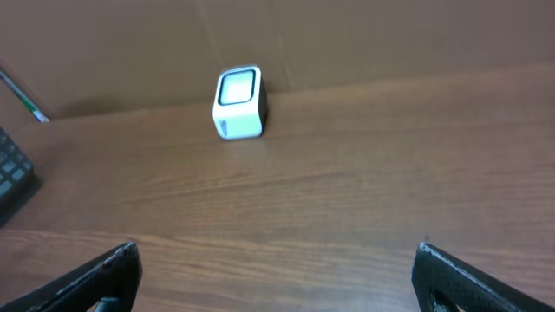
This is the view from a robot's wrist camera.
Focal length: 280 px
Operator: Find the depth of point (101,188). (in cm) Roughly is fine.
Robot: 53 centimeters.
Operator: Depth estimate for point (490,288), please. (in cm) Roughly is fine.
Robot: 6 centimeters.
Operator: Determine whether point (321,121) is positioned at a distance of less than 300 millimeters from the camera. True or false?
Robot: False.
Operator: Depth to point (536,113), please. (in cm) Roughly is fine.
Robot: 40 centimeters.
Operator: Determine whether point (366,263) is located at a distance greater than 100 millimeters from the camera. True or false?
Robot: True.
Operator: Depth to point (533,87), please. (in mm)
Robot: 447 millimeters.
